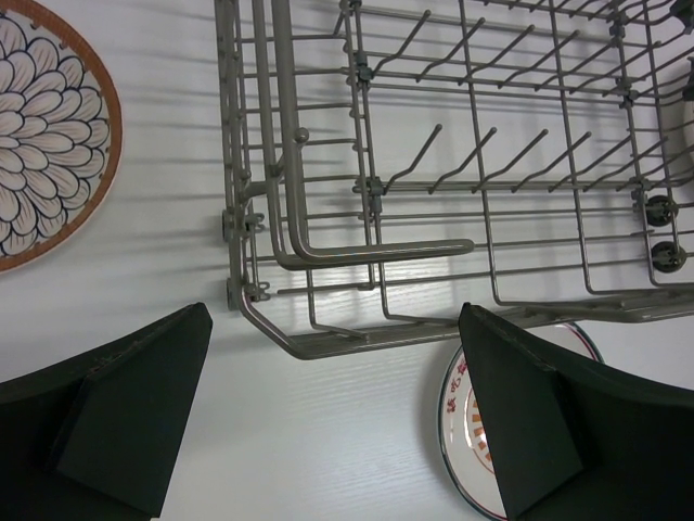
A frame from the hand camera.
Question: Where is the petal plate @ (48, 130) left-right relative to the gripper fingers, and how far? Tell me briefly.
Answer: 8.4in to the left.

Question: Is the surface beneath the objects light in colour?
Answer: Yes, the surface is white.

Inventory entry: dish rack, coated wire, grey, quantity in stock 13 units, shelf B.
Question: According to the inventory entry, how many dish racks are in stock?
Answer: There are 13 units in stock.

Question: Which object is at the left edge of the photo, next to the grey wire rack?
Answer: A plate with a flower-petal pattern and a brown rim is to the left of the rack.

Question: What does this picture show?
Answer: A grey wire dish rack sits on a white surface with a petal-patterned plate to its left and another round dish partly hidden below it, while two black gripper fingers reach in from the bottom.

